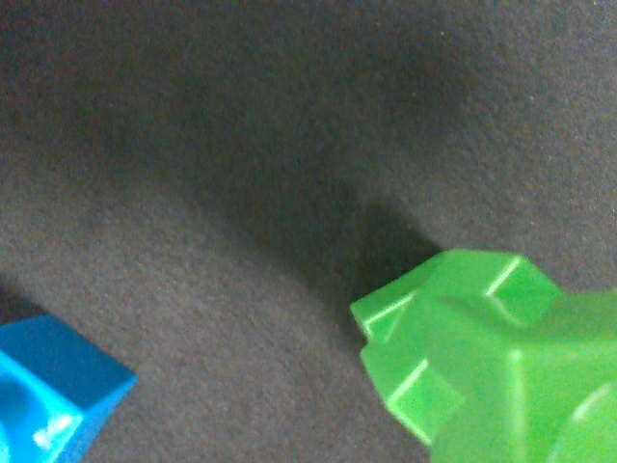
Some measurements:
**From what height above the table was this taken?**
16.3 cm

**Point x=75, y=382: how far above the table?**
2.5 cm

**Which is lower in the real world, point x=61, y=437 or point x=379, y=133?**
point x=379, y=133

